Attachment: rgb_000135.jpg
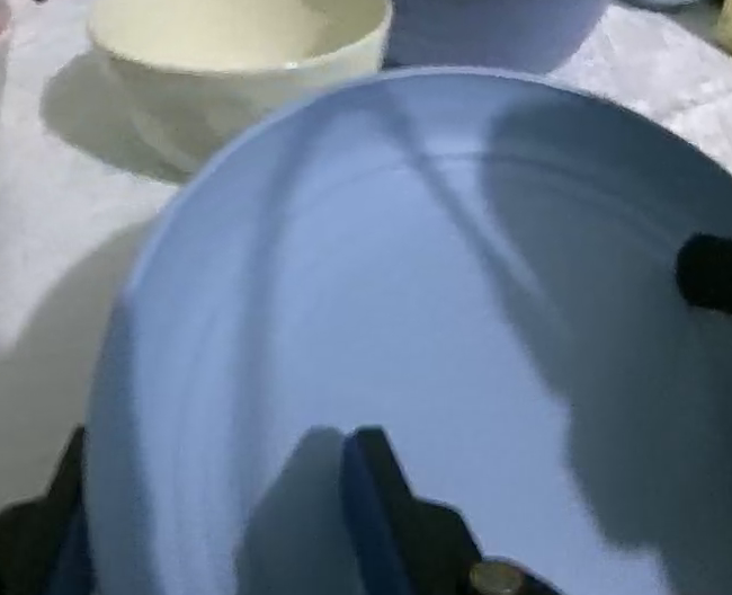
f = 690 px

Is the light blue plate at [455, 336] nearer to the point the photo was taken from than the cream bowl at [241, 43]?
yes
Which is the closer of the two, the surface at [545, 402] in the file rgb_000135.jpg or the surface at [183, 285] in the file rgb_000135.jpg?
surface at [183, 285] in the file rgb_000135.jpg
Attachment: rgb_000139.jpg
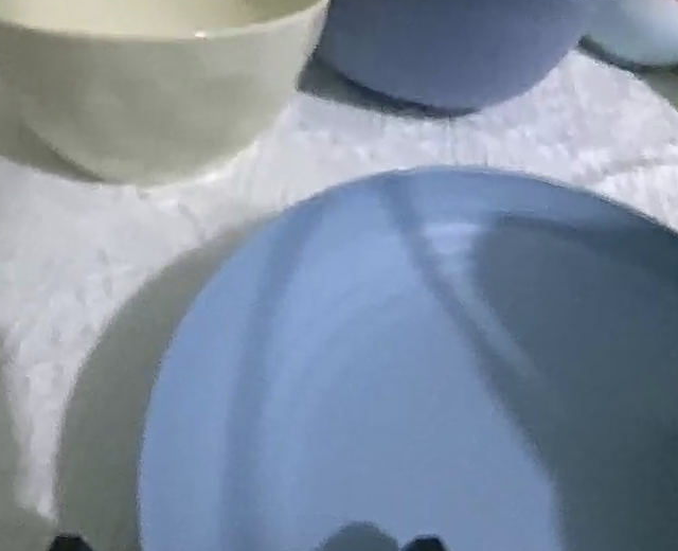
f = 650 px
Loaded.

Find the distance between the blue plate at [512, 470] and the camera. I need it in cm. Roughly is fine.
15
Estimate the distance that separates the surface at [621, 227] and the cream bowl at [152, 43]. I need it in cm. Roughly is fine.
15
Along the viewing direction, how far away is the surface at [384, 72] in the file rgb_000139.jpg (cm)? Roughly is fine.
26
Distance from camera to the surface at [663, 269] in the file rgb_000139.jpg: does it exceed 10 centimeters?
yes
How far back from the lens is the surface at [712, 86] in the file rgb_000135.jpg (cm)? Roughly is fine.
36
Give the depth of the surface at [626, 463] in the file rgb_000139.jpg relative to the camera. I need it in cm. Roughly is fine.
16
